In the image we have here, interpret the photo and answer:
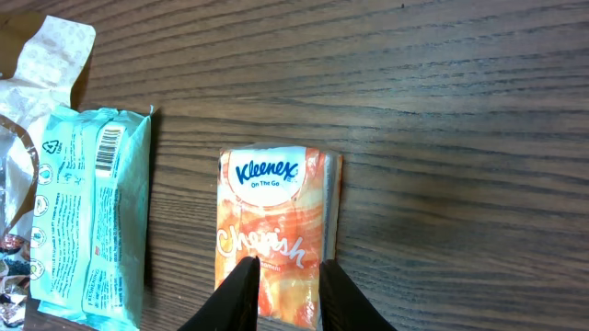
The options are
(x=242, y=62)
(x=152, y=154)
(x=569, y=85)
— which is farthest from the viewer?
(x=152, y=154)

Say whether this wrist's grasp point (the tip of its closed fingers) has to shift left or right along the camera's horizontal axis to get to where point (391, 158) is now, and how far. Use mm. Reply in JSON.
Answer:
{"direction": "right", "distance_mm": 45}

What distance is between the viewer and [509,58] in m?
0.118

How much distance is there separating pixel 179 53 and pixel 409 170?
140 millimetres

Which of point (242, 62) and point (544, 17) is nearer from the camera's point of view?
point (544, 17)

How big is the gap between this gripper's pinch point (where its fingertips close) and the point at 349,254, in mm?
55

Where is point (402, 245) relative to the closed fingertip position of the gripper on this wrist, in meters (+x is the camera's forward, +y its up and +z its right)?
(0.039, -0.002, 0.050)

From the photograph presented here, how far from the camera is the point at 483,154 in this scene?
0.122 meters

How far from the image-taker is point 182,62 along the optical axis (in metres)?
0.170

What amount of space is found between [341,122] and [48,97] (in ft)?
0.609

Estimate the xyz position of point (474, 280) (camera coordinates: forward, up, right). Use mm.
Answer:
(124, -49, 77)

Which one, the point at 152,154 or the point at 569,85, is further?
the point at 152,154

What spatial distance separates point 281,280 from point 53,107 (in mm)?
187

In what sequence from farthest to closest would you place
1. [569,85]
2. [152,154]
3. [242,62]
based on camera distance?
1. [152,154]
2. [242,62]
3. [569,85]

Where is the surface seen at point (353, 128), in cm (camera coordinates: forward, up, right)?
(13.9, 1.7, 2.9)

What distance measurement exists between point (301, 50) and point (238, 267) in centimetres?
10.7

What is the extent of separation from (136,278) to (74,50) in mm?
151

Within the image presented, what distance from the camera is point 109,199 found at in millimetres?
159

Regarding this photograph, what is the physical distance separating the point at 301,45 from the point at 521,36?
91 millimetres

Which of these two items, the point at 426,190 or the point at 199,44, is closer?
the point at 426,190

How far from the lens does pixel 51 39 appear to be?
0.194 metres

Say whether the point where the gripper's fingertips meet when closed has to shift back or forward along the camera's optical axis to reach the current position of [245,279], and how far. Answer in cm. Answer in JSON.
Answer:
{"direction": "back", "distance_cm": 1.8}

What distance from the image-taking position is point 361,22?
136 millimetres

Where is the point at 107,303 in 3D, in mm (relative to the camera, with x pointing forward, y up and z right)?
(164, -78, -103)

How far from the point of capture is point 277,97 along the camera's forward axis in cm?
15.1

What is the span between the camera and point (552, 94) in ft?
0.372

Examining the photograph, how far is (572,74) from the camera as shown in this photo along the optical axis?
0.111 metres
